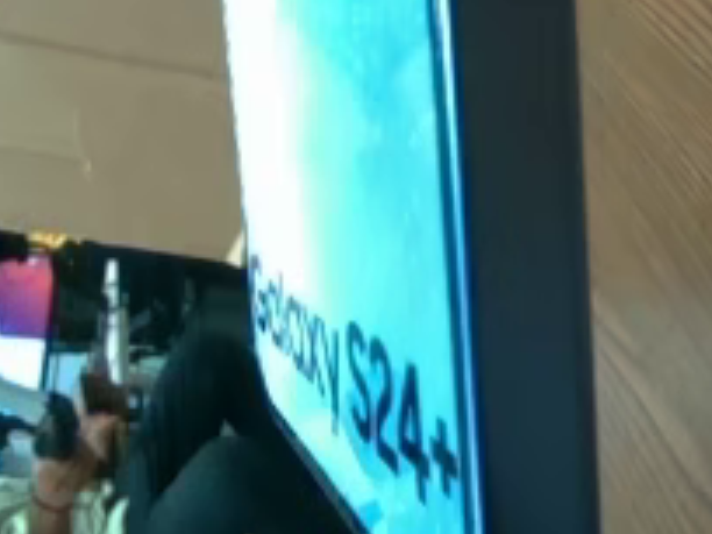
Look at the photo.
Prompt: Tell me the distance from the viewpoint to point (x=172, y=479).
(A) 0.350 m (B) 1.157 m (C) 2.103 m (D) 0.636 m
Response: (C) 2.103 m

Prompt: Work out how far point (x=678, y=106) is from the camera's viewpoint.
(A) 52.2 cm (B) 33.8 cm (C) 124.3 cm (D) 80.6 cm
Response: (A) 52.2 cm

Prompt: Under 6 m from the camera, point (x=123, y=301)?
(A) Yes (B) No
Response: (A) Yes

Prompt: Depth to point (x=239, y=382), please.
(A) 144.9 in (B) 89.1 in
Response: (B) 89.1 in

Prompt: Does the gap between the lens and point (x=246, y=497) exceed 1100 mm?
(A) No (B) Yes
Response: (B) Yes

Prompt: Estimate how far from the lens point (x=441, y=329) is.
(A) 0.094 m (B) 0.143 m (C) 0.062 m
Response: (C) 0.062 m

